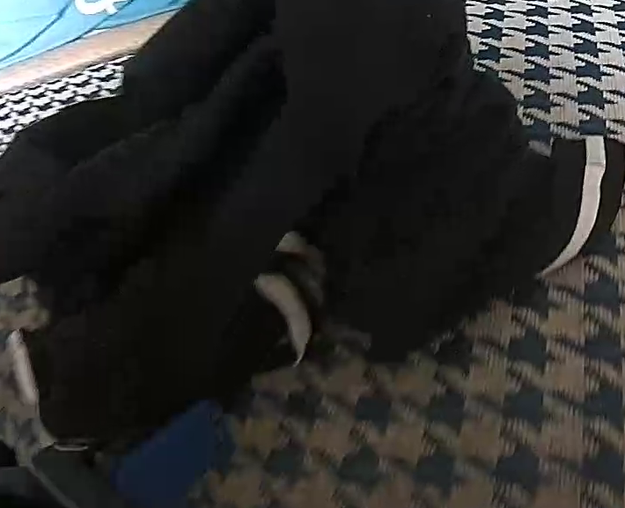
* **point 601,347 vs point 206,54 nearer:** Point 601,347
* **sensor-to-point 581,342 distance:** 19.9 centimeters
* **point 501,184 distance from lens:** 22.4 centimeters
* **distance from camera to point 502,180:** 22.5 centimeters
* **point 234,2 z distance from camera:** 21.9 centimeters
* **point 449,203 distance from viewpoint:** 21.5 centimeters
